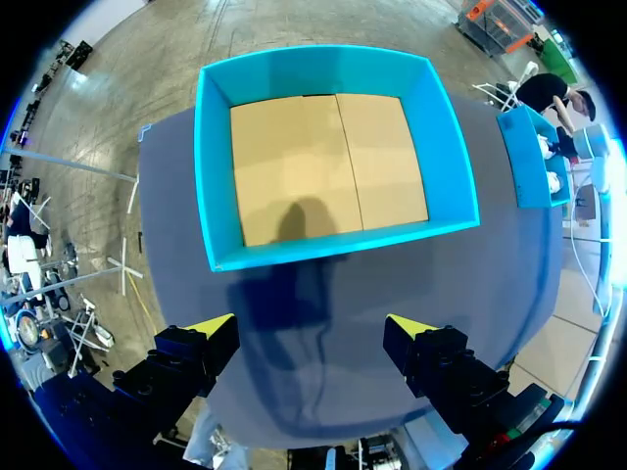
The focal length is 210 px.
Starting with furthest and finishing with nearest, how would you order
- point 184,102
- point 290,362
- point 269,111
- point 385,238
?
point 184,102 → point 290,362 → point 269,111 → point 385,238

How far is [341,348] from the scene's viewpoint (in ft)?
1.252

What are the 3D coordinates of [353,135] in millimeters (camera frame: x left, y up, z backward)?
(-77, 195, -350)

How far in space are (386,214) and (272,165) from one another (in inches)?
8.79

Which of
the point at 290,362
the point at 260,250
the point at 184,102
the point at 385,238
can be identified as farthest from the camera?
the point at 184,102

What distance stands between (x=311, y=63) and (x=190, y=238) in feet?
1.222

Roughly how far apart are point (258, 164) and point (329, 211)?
0.153m

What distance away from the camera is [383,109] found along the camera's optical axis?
1.141ft

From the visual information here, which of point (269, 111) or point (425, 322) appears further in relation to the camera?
point (425, 322)

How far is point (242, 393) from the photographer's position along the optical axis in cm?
37.9

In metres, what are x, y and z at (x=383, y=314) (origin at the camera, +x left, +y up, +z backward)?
(-0.144, -0.152, -0.382)

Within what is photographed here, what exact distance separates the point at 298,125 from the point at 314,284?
29.3 centimetres

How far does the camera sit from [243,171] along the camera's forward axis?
0.342 metres

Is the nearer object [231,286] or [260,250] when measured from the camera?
[260,250]

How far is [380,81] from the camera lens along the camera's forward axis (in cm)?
29.3

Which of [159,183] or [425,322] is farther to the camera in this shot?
[425,322]

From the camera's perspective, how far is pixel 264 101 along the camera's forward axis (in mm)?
331

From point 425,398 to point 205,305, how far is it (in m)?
0.657

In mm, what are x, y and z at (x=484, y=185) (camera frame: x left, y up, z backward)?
(-442, 138, -381)

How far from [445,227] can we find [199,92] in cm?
37.9

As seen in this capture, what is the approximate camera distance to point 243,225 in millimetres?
349

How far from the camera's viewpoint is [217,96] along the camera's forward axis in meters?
0.259

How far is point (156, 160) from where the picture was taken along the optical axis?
329 mm
